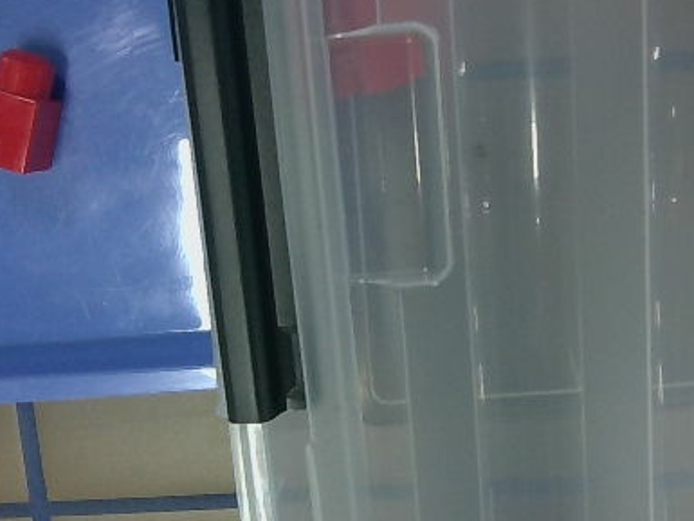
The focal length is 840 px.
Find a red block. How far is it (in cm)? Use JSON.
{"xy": [13, 121], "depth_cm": 40.9}
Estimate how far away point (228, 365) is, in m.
0.287
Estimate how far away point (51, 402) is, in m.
0.474
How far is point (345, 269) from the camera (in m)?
0.283
